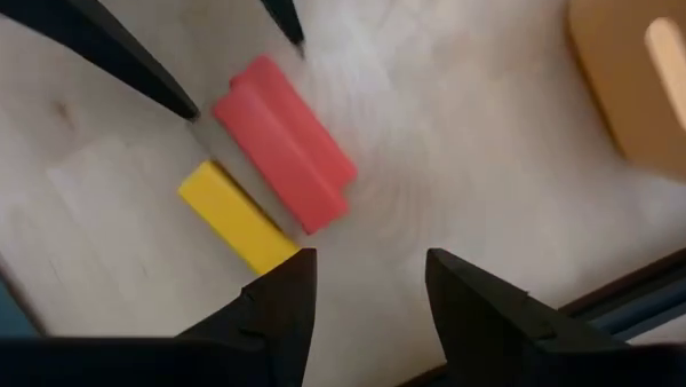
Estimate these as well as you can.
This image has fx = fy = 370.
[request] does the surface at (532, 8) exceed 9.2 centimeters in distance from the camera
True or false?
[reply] true
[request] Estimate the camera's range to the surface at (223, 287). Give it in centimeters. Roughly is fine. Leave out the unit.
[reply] 20
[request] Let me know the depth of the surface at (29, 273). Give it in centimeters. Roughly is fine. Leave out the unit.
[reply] 20
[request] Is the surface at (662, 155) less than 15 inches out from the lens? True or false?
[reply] true
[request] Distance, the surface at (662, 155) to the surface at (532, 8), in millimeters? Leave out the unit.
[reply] 92
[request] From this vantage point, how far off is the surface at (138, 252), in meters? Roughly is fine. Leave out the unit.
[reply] 0.20
